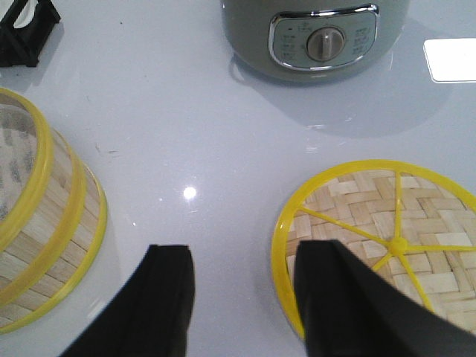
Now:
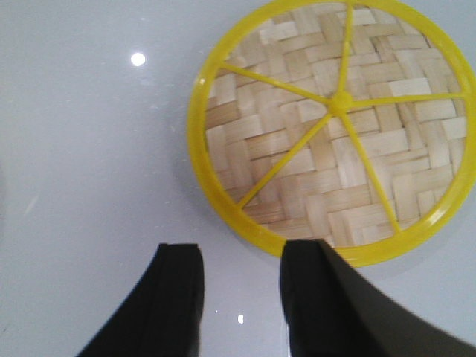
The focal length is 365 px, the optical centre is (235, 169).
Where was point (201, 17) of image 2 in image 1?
[280, 172]
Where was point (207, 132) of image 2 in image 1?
[288, 258]
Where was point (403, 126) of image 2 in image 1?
[452, 270]
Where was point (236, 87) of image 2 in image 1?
[312, 225]
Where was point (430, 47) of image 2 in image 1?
[466, 209]
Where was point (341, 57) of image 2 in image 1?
[395, 211]
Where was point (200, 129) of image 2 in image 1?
[282, 255]
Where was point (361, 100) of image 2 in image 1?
[414, 245]
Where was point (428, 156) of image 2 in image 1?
[475, 297]
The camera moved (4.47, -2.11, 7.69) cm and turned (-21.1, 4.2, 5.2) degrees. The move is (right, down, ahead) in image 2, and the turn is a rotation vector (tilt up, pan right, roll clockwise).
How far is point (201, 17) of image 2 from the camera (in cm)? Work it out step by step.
Same point in image 1: (280, 172)
Lens distortion: small
Without the rotation = (280, 172) rotated by (21.1, -4.2, -5.2) degrees = (249, 29)
Parallax in x = 249 - 201 = 48 px
Pixels from centre = 249 - 235 = 14 px
Depth = (focal length · move right - pixels from centre · move ahead) / parallax = (365 · 4.47 - 14 · 7.69) / 48 = (1631.55 - 107.66) / 48 = 1523.89 / 48 = 31.7 cm
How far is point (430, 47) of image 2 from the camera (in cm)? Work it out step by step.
Same point in image 1: (466, 209)
Lens distortion: small
Without the rotation = (466, 209) rotated by (21.1, -4.2, -5.2) degrees = (434, 53)
Parallax in y = 53 - 47 = 6 px, too small to triangulate
Depth ≈ 27.8 cm
